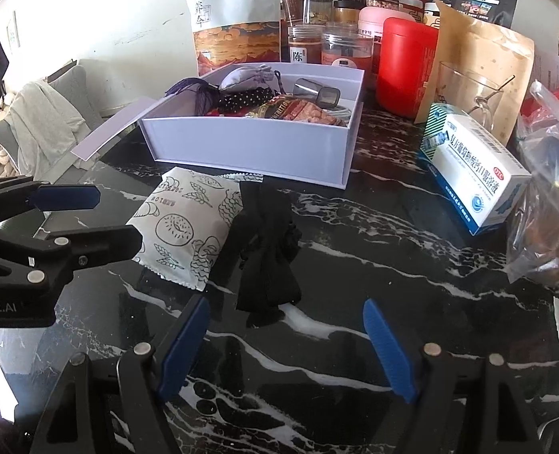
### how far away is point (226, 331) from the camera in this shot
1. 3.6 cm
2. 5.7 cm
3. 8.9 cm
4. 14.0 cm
4. 14.0 cm

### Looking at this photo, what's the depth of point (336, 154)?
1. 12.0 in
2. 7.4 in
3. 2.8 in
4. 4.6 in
2. 7.4 in

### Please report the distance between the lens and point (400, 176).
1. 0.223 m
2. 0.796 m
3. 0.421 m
1. 0.223 m

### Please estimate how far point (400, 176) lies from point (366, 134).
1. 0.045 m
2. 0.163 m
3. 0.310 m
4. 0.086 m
4. 0.086 m

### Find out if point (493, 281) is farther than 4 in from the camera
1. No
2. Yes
2. Yes

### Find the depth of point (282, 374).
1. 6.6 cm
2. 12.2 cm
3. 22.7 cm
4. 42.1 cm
2. 12.2 cm

